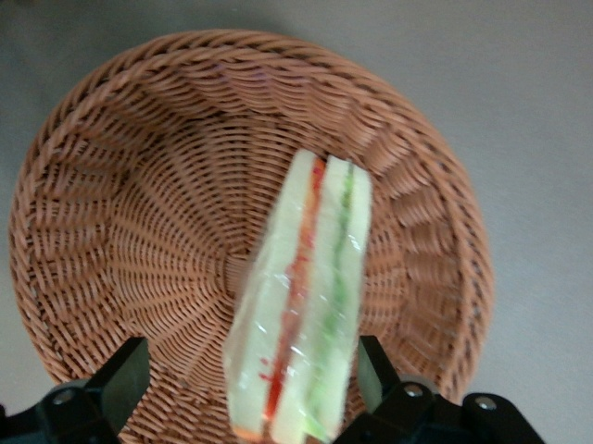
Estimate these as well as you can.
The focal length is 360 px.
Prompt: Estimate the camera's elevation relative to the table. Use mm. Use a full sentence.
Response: The lens's height over the table is 245 mm.

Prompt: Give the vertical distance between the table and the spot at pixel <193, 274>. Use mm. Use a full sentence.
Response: Measured up from the table, the spot at pixel <193, 274> is at 16 mm.

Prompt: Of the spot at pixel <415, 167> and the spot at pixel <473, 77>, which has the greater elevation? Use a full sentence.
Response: Of the spot at pixel <415, 167> and the spot at pixel <473, 77>, the spot at pixel <415, 167> is higher.

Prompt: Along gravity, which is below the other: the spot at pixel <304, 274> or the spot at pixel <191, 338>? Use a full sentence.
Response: The one that's lower is the spot at pixel <191, 338>.

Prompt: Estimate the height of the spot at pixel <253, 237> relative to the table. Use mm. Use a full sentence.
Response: The spot at pixel <253, 237> is 18 mm above the table.

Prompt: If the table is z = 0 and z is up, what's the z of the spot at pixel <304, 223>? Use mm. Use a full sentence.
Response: Measured up from the table, the spot at pixel <304, 223> is at 68 mm.

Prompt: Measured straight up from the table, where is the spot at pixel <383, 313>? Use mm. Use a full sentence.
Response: The spot at pixel <383, 313> is 16 mm above the table.

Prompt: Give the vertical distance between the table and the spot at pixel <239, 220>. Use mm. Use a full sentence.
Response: The spot at pixel <239, 220> is 16 mm above the table.

